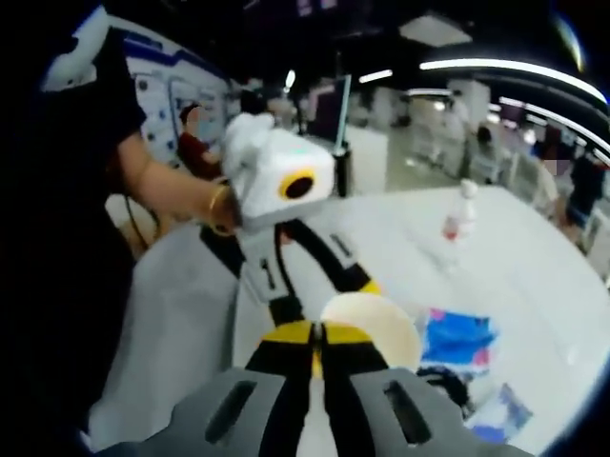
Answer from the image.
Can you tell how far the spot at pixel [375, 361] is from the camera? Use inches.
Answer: Estimated at 2.6 inches.
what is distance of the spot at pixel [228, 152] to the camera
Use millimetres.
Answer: About 127 millimetres from the camera.
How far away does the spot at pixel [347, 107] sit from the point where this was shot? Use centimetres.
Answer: 49.6 centimetres.
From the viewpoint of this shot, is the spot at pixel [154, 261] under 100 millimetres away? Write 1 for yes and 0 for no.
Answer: 0
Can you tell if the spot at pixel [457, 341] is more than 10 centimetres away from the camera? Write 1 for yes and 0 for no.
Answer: 1
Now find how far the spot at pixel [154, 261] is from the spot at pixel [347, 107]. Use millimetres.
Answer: About 585 millimetres, straight-line.
